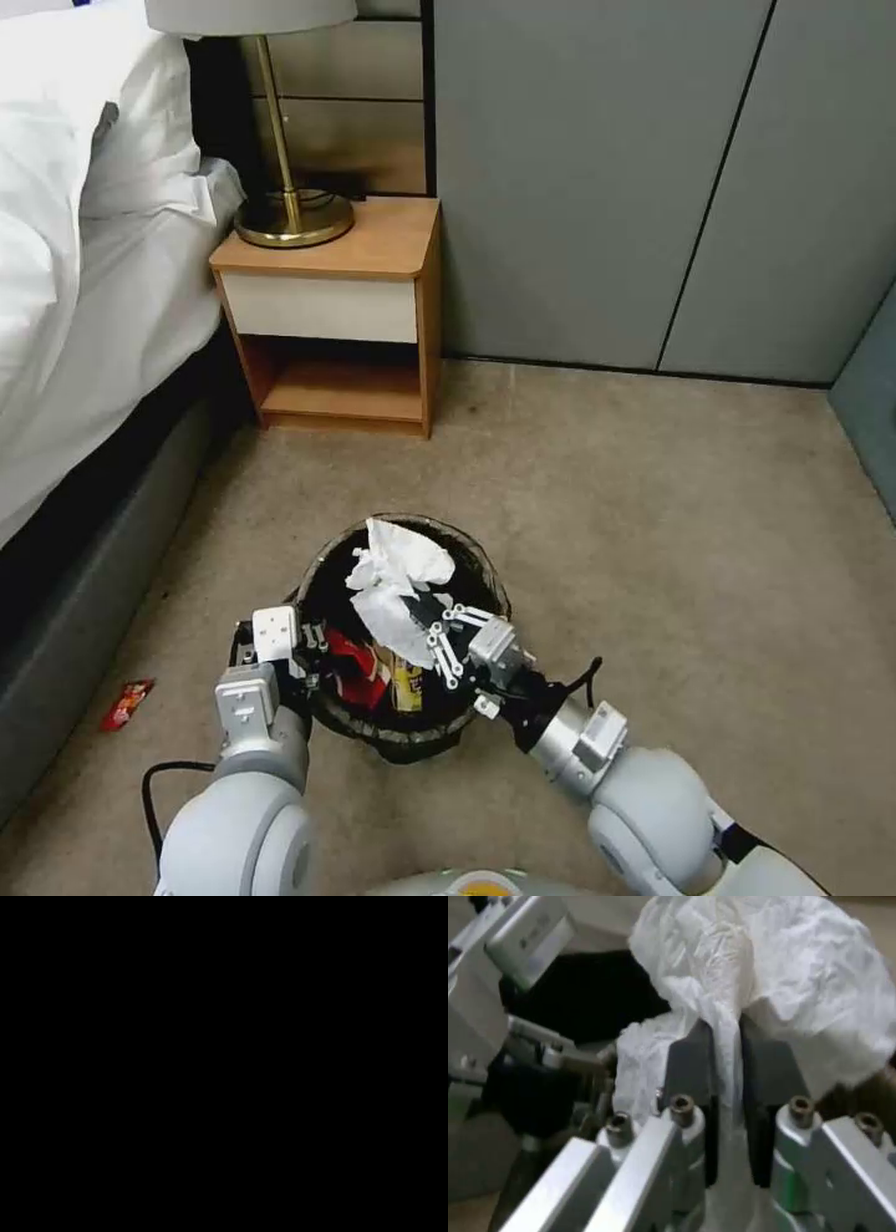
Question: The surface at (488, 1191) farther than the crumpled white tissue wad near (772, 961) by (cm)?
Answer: 44 cm

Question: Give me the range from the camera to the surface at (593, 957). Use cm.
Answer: 58 cm

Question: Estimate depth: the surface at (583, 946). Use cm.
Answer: 54 cm

